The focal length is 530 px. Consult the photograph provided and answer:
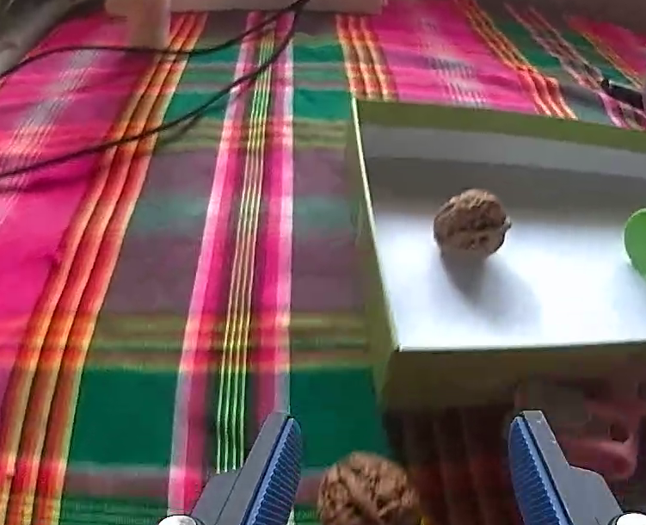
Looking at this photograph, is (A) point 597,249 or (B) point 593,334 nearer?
(B) point 593,334

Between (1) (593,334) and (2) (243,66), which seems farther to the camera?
(2) (243,66)

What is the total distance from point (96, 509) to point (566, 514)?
0.134m

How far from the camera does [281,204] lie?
0.242 metres

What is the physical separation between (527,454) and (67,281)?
18.6 centimetres

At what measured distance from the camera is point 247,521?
8.2 centimetres

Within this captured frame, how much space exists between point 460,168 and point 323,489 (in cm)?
18.6

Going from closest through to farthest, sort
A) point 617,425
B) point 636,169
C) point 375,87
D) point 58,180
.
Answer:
point 617,425
point 58,180
point 636,169
point 375,87

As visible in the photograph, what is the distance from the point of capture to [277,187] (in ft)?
0.824

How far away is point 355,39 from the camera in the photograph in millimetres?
388

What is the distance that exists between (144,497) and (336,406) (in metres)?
0.070

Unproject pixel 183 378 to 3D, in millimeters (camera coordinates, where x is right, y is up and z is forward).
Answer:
(-49, -39, 177)

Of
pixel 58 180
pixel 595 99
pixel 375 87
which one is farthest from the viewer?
pixel 595 99

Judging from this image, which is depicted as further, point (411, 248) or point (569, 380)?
point (411, 248)

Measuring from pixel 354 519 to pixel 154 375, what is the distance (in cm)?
8.8

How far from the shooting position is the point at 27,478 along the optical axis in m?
0.145

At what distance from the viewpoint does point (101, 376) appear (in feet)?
0.573

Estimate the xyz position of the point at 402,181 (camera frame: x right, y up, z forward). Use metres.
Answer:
(0.039, 0.040, 0.256)

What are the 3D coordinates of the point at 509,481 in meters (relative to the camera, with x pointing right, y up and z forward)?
(0.059, -0.071, 0.153)

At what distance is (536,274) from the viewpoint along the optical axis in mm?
217

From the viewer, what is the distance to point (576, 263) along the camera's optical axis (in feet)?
0.733

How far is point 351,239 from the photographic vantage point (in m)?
0.227

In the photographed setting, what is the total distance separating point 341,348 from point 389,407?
30 mm
